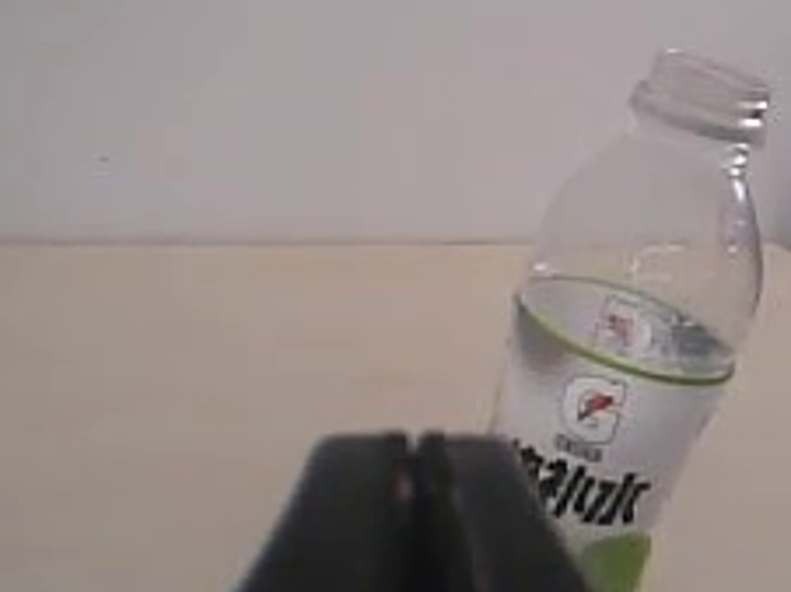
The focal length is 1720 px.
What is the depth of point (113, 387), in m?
0.69
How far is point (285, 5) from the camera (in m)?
0.82
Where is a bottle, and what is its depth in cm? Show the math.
Location: (638, 296)
Edge pixels: (522, 285), (734, 367)
Span in the image = √((734 - 522)² + (367 - 285)²) = 227 px
Actual span ≈ 6.6 cm
Distance = focal length · actual span / span in the image = 1720 · 6.6 / 227 = 50.0 cm
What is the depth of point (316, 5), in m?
0.83
